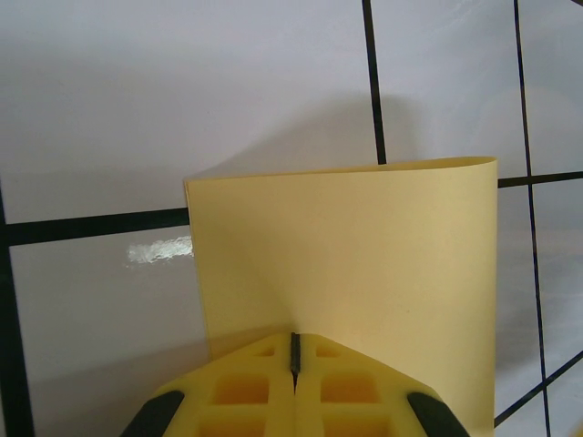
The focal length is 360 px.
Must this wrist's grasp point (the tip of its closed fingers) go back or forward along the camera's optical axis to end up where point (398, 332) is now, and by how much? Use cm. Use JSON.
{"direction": "forward", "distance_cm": 2.0}

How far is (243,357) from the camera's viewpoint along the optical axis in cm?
7.7

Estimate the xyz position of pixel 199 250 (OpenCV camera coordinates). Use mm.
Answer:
(-21, 7, 84)

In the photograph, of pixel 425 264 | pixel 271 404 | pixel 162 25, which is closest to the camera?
pixel 271 404

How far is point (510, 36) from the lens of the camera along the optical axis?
0.164 m

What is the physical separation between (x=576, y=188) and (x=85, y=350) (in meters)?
0.243

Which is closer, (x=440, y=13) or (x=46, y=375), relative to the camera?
(x=46, y=375)

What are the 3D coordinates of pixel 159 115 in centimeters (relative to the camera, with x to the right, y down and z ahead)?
(-2.9, -2.3, 7.9)

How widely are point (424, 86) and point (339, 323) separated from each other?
0.293 ft

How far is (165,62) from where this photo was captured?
80mm

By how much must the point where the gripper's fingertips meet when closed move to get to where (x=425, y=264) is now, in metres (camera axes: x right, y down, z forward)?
(0.042, -0.020, 0.022)

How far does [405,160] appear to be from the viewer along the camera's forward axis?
0.402 feet

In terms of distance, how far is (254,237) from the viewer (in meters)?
0.089

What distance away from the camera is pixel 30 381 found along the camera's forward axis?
0.066 m

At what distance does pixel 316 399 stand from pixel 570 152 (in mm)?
213

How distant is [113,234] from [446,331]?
111mm

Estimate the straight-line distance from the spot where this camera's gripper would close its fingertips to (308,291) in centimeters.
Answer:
1.6

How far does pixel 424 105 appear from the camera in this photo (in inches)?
5.08

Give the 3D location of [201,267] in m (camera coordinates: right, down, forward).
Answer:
(-0.020, 0.011, 0.084)

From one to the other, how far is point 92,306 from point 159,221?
0.85 inches

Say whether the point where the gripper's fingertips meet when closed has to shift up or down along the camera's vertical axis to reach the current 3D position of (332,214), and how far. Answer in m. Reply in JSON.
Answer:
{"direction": "up", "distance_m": 0.036}

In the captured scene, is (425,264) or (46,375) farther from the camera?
(425,264)

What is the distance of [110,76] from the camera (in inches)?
2.91

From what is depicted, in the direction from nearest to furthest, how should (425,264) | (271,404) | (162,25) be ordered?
(271,404)
(162,25)
(425,264)

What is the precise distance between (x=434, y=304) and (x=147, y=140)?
0.330 ft

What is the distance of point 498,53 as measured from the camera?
15.7 centimetres

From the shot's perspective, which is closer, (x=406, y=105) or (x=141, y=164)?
(x=141, y=164)
